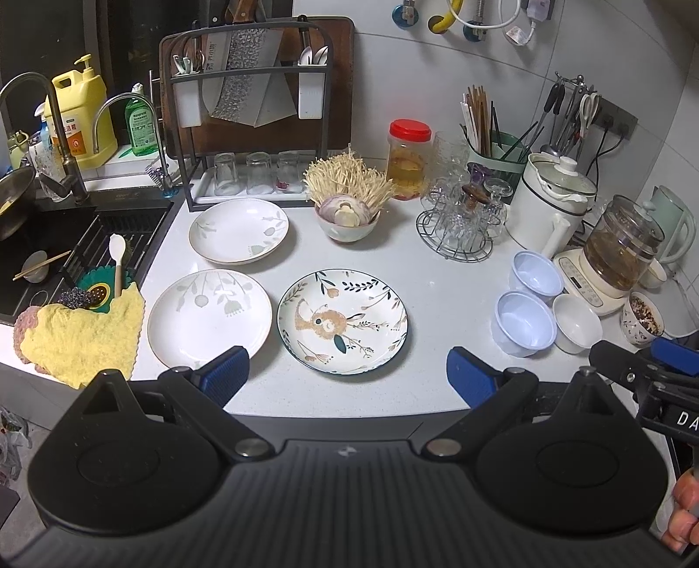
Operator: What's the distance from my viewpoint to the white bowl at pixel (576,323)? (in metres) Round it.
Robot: about 0.51 m
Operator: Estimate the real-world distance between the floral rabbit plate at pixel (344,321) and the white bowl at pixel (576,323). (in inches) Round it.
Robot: about 18 in
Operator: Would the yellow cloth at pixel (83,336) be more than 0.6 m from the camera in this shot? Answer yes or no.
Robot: no
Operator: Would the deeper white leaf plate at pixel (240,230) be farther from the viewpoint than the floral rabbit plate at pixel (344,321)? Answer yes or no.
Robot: yes
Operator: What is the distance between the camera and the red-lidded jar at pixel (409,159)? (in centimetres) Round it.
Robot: about 69 cm
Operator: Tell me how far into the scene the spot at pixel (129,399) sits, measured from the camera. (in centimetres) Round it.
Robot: about 7 cm
